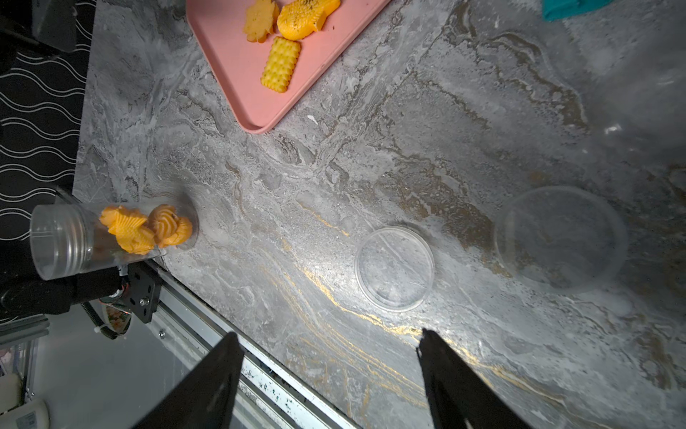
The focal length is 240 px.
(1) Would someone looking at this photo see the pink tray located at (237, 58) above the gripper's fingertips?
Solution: Yes.
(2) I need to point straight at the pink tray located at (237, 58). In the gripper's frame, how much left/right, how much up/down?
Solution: The alignment correction needed for the pink tray located at (237, 58) in the gripper's frame is 115 millimetres left and 111 millimetres up.
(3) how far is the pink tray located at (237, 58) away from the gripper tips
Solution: About 307 millimetres from the pink tray located at (237, 58).
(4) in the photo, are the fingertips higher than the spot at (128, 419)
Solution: Yes.
